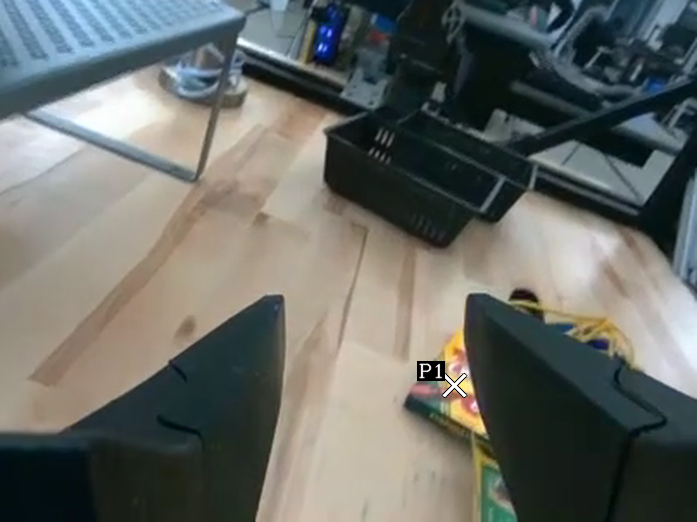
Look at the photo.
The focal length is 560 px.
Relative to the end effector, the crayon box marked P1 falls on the right.
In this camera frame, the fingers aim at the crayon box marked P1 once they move down.
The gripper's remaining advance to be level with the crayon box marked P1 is 171 mm.
